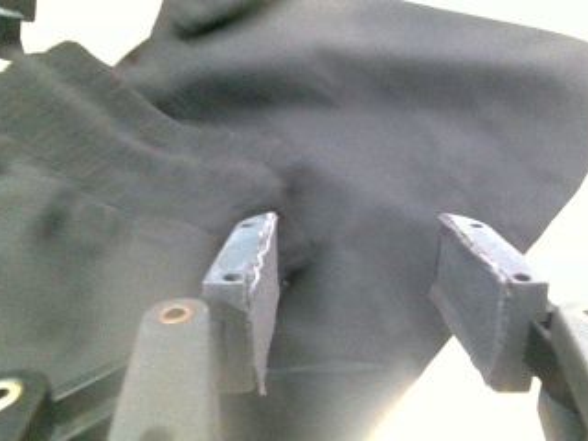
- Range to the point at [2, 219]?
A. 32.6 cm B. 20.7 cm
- B. 20.7 cm
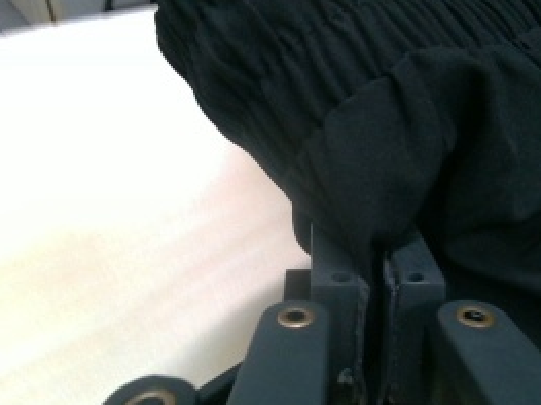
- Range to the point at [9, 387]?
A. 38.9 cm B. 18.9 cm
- B. 18.9 cm
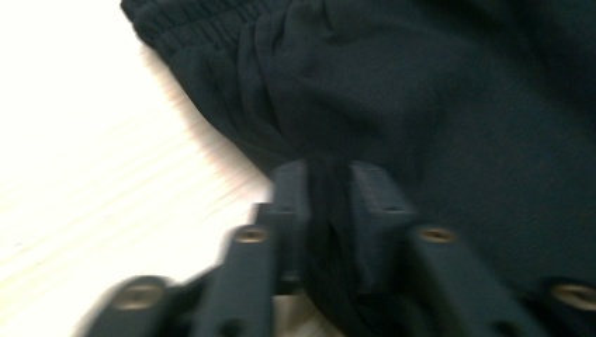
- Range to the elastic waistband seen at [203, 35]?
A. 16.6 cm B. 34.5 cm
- A. 16.6 cm
